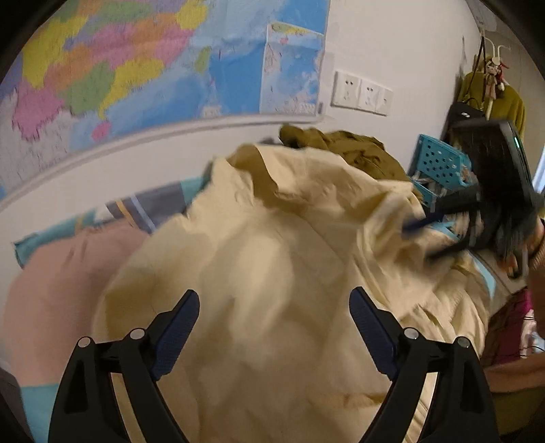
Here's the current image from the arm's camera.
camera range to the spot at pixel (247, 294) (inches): 8.8
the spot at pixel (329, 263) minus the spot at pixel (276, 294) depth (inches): 2.0
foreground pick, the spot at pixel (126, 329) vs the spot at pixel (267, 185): spot at pixel (126, 329)
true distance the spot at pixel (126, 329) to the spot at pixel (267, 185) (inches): 11.4
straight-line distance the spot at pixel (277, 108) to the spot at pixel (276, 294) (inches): 13.7
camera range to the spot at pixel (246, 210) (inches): 13.6
